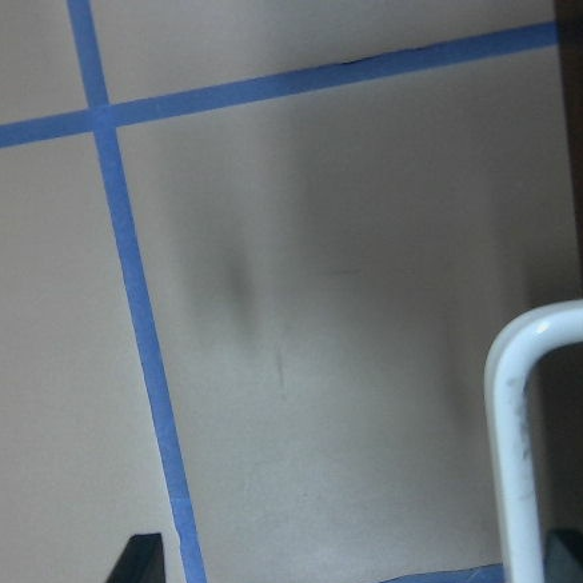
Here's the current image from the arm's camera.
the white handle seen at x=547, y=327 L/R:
Right.
